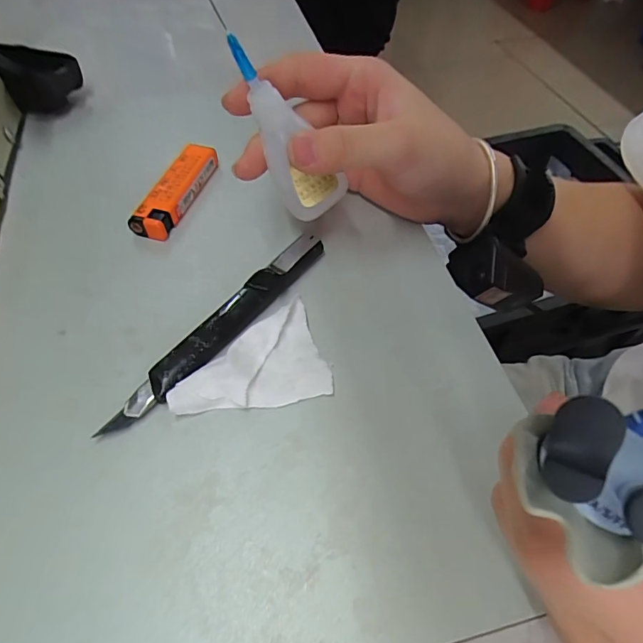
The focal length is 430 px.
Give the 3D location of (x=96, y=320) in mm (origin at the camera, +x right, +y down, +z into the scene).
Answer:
(-118, 0, 229)

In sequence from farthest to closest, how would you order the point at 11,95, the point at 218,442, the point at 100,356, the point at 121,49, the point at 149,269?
the point at 121,49 > the point at 11,95 > the point at 149,269 > the point at 100,356 > the point at 218,442

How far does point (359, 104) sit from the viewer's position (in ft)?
0.762

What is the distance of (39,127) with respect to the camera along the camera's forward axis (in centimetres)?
33.9

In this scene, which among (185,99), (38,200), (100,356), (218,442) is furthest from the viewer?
(185,99)

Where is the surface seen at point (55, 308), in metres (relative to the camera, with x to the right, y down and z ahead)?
(-0.142, -0.006, 0.234)

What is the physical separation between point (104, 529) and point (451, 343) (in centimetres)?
17.4

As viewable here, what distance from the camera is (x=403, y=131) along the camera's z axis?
0.702 feet

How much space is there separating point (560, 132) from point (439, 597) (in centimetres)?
91.5

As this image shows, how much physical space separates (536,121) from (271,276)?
7.687 ft

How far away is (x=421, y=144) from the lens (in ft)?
0.720

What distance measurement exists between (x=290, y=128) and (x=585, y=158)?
2.788 ft

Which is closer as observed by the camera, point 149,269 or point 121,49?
point 149,269

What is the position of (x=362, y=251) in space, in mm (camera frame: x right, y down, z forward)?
(25, -41, 261)

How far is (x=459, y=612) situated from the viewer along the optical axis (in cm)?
14.6

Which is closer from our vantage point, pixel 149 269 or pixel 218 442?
pixel 218 442

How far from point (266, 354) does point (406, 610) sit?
12.3 cm

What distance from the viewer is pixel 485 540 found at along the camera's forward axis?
6.24 inches

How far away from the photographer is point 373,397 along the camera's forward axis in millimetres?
199

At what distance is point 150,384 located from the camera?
196 mm

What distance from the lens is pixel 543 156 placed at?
86.7cm

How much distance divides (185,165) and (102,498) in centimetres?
20.6

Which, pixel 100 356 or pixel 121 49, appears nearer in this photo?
pixel 100 356
